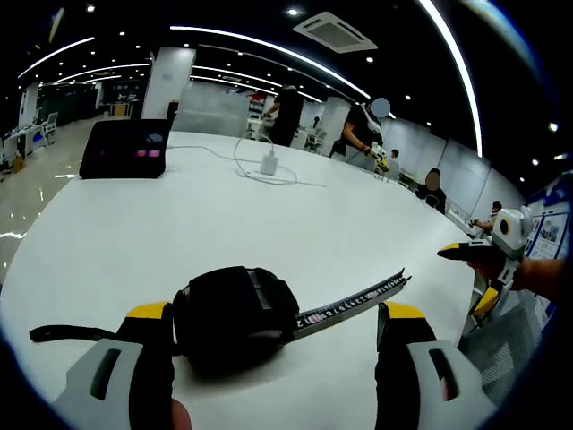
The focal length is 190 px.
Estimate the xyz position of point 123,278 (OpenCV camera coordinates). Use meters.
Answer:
(-0.172, 0.066, 0.145)

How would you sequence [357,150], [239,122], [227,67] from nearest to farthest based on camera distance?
[239,122] → [357,150] → [227,67]

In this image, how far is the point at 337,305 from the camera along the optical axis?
19.9 cm

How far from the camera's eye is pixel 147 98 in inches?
100.36

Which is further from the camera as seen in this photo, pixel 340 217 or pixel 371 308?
pixel 340 217

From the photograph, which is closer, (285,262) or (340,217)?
(285,262)

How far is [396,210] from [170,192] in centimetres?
81.9

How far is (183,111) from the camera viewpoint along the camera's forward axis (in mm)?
894

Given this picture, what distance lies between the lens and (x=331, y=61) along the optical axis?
10.396 feet

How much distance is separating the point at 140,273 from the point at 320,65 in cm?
500.3

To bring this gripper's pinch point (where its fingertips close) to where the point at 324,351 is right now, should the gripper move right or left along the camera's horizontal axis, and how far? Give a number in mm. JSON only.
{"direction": "right", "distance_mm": 40}

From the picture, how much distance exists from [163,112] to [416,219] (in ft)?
14.478

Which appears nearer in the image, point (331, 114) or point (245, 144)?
point (245, 144)

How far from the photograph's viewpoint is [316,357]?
14.3 cm

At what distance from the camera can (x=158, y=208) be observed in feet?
0.887

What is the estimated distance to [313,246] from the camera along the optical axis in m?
0.310

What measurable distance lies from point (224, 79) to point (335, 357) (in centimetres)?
682.8

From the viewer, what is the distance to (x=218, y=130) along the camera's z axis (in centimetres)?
103.7

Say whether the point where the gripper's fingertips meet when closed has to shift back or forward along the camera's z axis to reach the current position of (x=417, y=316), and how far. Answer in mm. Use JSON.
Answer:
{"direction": "back", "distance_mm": 42}

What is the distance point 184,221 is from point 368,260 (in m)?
0.323

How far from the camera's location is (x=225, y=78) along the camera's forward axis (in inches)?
187.19

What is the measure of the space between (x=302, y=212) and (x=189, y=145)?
53.9cm

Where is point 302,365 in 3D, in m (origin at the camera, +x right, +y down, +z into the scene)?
(0.019, 0.135, 0.134)

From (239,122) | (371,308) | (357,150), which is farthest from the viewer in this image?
(357,150)

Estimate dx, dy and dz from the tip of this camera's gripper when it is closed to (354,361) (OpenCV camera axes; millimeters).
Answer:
(73, 90, 28)

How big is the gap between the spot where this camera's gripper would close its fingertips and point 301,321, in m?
0.072

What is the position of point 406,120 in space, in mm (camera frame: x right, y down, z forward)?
(4240, -3305, 4764)
